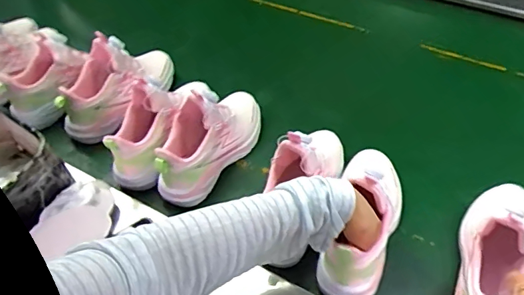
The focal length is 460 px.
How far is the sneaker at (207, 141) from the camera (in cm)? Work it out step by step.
Edges: (240, 91), (174, 205)
Physical size across the view: about 21.3 cm
Size in pixels = sqrt((240 - 174)^2 + (205 - 91)^2) = 132 px
Depth = focal length * physical size / size in pixels = 460 * 21.3 / 132 = 74.2 cm
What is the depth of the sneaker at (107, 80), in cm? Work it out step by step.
Edges: (154, 51), (94, 143)
Physical size across the view: about 20.4 cm
Size in pixels = sqrt((154 - 94)^2 + (143 - 51)^2) = 110 px
Depth = focal length * physical size / size in pixels = 460 * 20.4 / 110 = 85.3 cm
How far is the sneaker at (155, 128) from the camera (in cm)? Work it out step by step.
Edges: (196, 81), (134, 190)
Physical size across the view: about 20.6 cm
Size in pixels = sqrt((196 - 134)^2 + (190 - 81)^2) = 125 px
Depth = focal length * physical size / size in pixels = 460 * 20.6 / 125 = 75.8 cm
